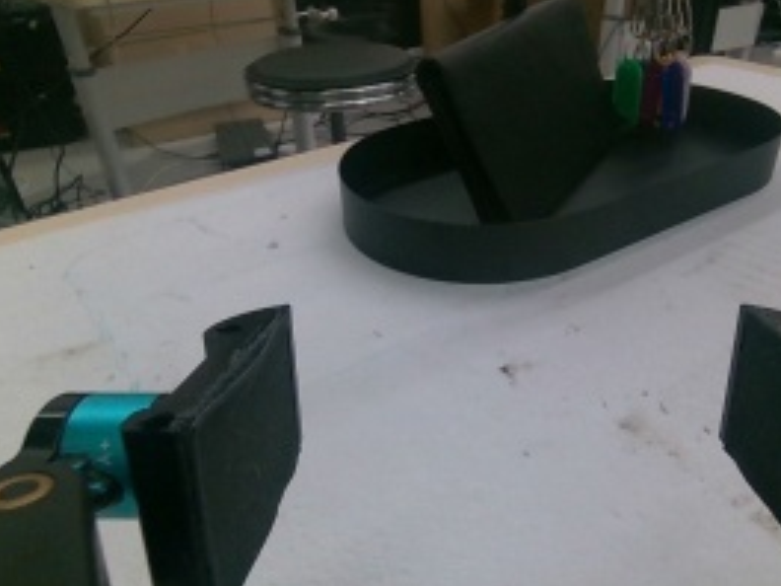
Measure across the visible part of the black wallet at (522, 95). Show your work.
True span ≈ 9.9 cm
Edges: (492, 28), (568, 195)
Span in pixels = √((568 - 492)² + (195 - 28)²) = 183 px
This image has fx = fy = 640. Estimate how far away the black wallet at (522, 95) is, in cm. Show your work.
Distance = focal length · true span / span in pixels = 640 · 9.9 / 183 = 34.6 cm
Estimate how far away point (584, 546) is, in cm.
18.5
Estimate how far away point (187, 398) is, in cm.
7.8
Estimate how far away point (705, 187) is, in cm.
34.8
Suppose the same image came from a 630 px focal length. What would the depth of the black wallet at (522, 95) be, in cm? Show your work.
Distance = focal length · true span / span in pixels = 630 · 9.9 / 183 = 34.1 cm
